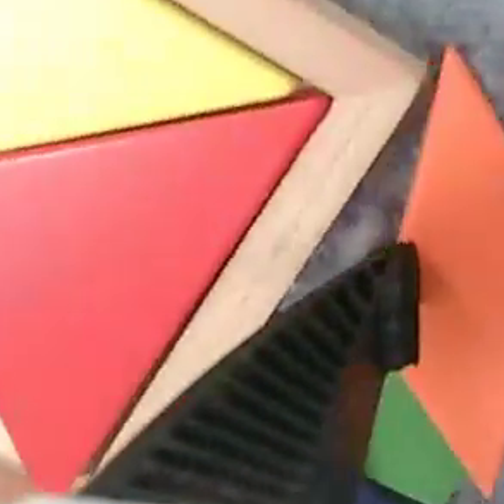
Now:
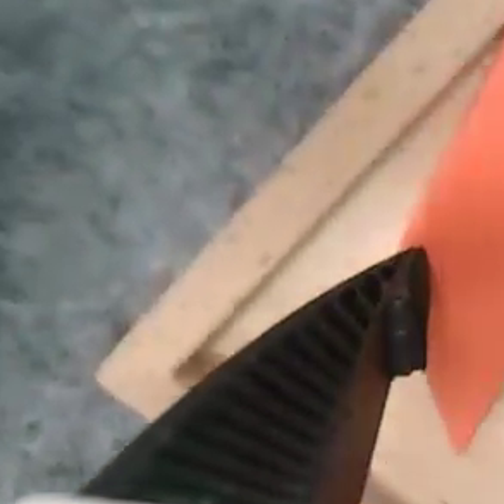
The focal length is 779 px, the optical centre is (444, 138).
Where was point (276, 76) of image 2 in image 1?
out of view
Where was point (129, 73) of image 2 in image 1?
out of view
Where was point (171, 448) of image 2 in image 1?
on the gripper
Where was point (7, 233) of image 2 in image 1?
out of view
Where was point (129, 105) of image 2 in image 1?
out of view
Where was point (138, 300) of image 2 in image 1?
out of view
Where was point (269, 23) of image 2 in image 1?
out of view
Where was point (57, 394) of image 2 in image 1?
out of view
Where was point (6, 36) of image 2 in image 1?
out of view
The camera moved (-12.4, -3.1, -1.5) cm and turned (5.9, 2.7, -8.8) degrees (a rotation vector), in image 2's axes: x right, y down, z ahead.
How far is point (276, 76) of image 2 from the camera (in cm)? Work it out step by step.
Same point in image 1: out of view, so can't triangulate
Estimated depth ~ 12.8 cm
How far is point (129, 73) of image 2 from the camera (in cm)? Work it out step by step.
Same point in image 1: out of view, so can't triangulate
Estimated depth ~ 12.7 cm
